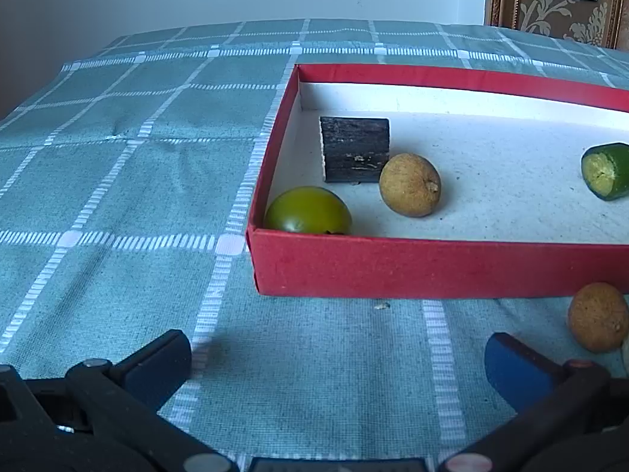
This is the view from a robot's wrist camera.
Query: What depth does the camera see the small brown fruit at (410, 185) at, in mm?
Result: 201
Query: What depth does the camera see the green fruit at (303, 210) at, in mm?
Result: 168
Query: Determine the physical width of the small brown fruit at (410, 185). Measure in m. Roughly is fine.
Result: 0.03
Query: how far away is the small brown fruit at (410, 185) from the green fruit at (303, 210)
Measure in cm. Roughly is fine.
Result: 6
